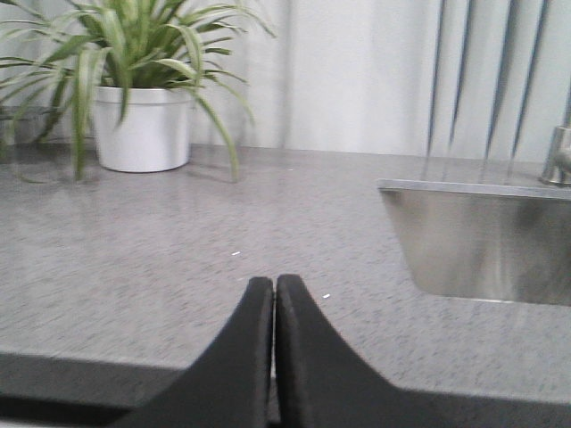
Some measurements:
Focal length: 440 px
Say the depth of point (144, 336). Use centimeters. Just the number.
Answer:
31.8
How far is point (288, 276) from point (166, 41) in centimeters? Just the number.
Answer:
58.3
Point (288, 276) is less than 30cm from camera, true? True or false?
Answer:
true
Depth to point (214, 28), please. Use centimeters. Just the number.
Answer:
70.7
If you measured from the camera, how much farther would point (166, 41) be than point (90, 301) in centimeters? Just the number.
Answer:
26.8
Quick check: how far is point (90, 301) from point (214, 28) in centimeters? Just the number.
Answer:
50.0
